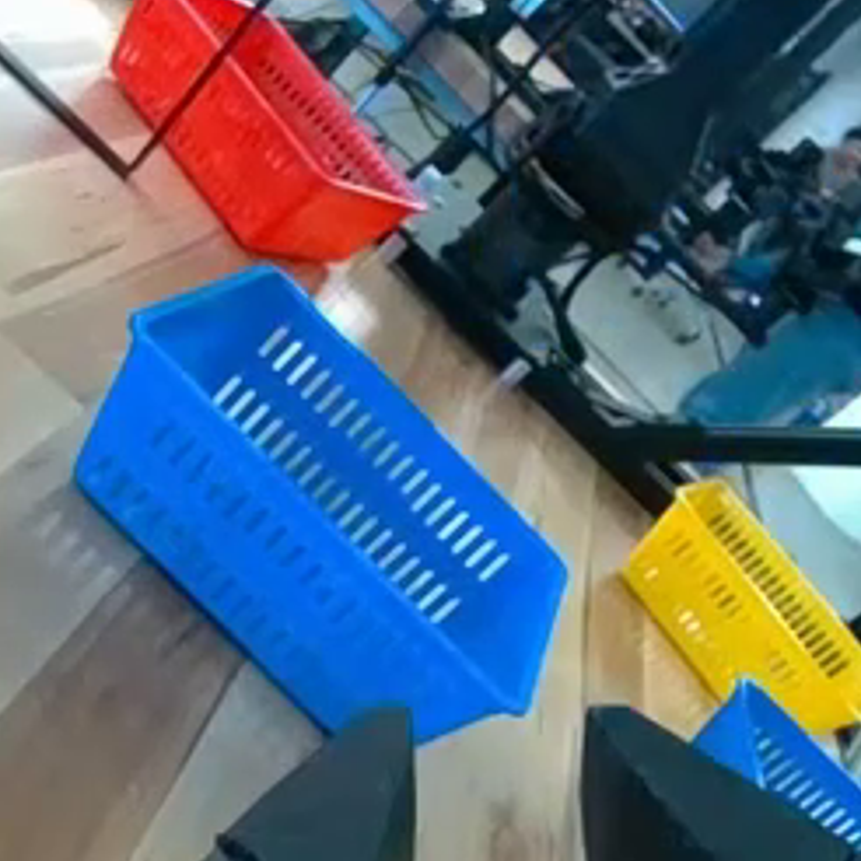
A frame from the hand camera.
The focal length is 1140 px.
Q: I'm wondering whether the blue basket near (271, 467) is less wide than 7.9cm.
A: no
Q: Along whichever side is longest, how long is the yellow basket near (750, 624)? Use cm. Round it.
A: It measures roughly 15cm.
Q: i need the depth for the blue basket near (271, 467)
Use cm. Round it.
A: 31cm from the camera.
